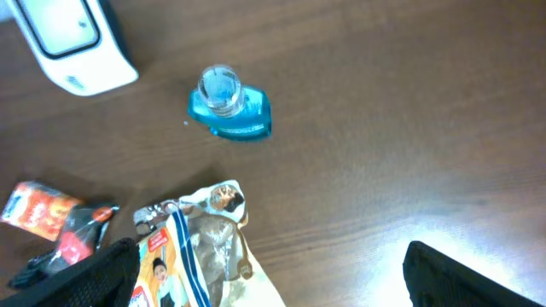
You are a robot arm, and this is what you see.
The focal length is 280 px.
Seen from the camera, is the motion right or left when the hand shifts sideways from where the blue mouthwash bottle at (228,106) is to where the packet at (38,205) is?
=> left
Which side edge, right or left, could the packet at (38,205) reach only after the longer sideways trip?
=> right
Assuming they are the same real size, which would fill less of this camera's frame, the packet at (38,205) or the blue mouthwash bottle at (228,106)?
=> the packet
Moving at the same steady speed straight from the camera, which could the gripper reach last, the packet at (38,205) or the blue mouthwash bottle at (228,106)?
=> the packet
